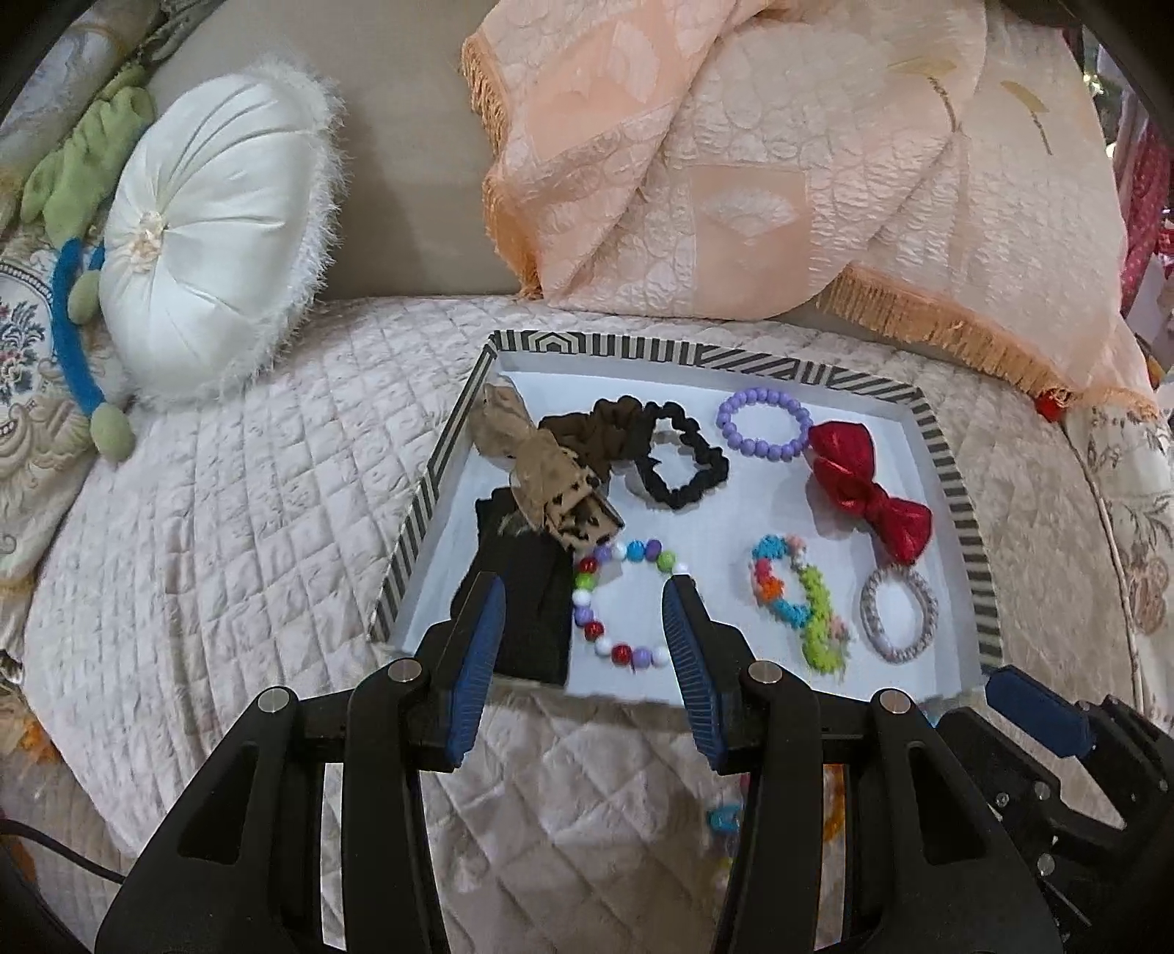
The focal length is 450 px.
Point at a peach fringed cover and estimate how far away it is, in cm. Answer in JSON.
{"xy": [907, 164], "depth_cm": 21.5}
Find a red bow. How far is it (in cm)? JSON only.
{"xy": [845, 459], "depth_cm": 24.4}
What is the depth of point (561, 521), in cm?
20.2
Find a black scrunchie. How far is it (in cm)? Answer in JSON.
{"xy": [711, 461], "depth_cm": 26.2}
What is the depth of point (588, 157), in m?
0.279
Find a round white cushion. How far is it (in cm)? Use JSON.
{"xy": [246, 190], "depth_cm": 24.5}
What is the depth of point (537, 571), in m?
0.199
